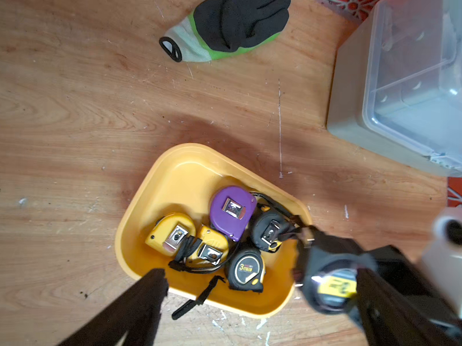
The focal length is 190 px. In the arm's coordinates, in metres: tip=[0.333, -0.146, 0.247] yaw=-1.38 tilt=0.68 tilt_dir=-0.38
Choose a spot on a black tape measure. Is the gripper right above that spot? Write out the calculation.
Black tape measure: at (335, 287)
Where the gripper would land: (198, 215)
Offset right in the picture ≈ 0.088 m
Offset up in the picture ≈ -0.036 m
Picture right, in the arm's axes = (cos(yaw), sin(yaw)) = (cos(-1.38), sin(-1.38)) = (0.190, -0.982)
Picture up, in the arm's axes = (-sin(yaw), cos(yaw)) = (0.982, 0.190)
Move = offset right × picture right + offset up × picture up = 0.088 × (0.190, -0.982) + (-0.036) × (0.982, 0.190) = (-0.019, -0.093) m
Goal = tip + move = (0.333, -0.146) + (-0.019, -0.093) = (0.314, -0.239) m
Length of the move = √((-0.019)² + (-0.093)²) = 0.095 m
Lined up (within 0.02 m)? 0.095 ≥ 0.02, so no
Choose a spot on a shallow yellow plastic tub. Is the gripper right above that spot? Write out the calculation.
Shallow yellow plastic tub: at (134, 228)
Where the gripper would land: (198, 215)
Offset right in the picture ≈ -0.083 m
Offset up in the picture ≈ -0.007 m
Picture right, in the arm's axes = (cos(yaw), sin(yaw)) = (cos(-1.38), sin(-1.38)) = (0.190, -0.982)
Picture up, in the arm's axes = (-sin(yaw), cos(yaw)) = (0.982, 0.190)
Move = offset right × picture right + offset up × picture up = -0.083 × (0.190, -0.982) + (-0.007) × (0.982, 0.190) = (-0.023, 0.080) m
Goal = tip + move = (0.333, -0.146) + (-0.023, 0.080) = (0.310, -0.066) m
Length of the move = √((-0.023)² + 0.080²) = 0.083 m
Lined up (within 0.02 m)? 0.083 ≥ 0.02, so no
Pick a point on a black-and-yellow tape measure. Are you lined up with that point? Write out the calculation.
Black-and-yellow tape measure: at (246, 270)
Where the gripper would land: (198, 215)
Offset right in the picture ≈ 0.067 m
Offset up in the picture ≈ -0.075 m
Picture right, in the arm's axes = (cos(yaw), sin(yaw)) = (cos(-1.38), sin(-1.38)) = (0.190, -0.982)
Picture up, in the arm's axes = (-sin(yaw), cos(yaw)) = (0.982, 0.190)
Move = offset right × picture right + offset up × picture up = 0.067 × (0.190, -0.982) + (-0.075) × (0.982, 0.190) = (-0.061, -0.080) m
Goal = tip + move = (0.333, -0.146) + (-0.061, -0.080) = (0.272, -0.226) m
Length of the move = √((-0.061)² + (-0.080)²) = 0.101 m
Lined up (within 0.02 m)? 0.101 ≥ 0.02, so no
